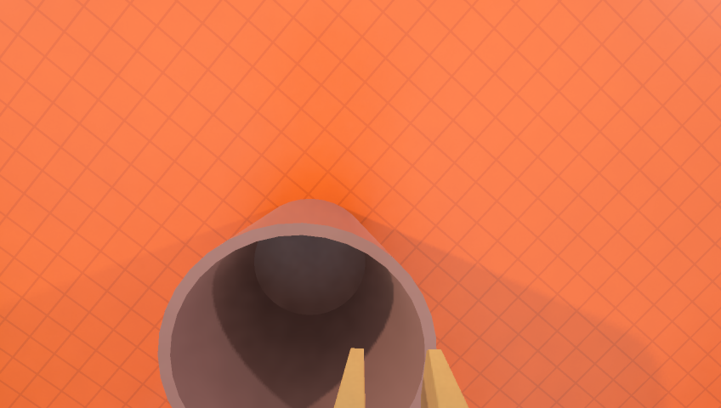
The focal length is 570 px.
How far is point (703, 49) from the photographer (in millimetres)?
214

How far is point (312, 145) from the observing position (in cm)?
21.4

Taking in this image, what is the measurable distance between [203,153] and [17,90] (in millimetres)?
68

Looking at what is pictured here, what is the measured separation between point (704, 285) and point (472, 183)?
10.7 cm

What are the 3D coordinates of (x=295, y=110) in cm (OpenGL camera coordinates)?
(-2.4, 3.4, -21.1)

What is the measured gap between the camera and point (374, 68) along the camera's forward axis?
0.209 m

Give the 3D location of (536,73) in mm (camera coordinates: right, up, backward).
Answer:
(65, 49, -212)

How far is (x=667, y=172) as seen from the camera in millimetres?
223

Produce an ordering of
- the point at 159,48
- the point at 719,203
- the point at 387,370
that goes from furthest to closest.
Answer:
the point at 719,203 > the point at 159,48 > the point at 387,370

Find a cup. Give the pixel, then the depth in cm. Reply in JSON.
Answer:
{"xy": [295, 317], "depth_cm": 21.9}

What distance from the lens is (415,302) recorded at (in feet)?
0.462

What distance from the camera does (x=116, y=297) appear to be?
0.222 metres

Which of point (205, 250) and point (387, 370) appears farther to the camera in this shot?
point (205, 250)

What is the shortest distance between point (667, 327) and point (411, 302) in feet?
0.491

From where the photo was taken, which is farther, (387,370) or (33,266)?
(33,266)

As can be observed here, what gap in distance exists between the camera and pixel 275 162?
0.214 meters

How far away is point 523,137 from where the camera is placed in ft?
0.712

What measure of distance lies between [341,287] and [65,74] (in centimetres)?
12.7
